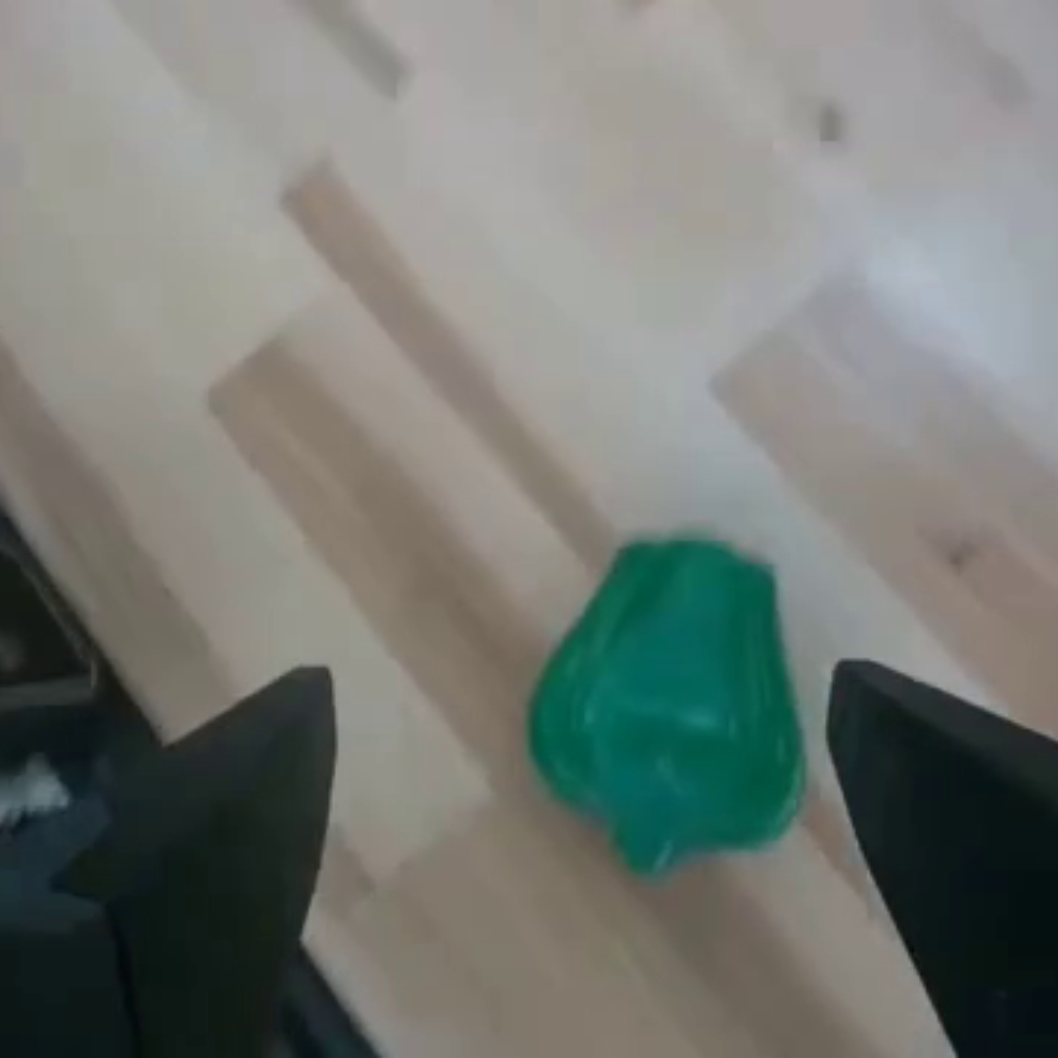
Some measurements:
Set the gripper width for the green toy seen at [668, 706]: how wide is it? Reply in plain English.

It's about 4.4 cm across.

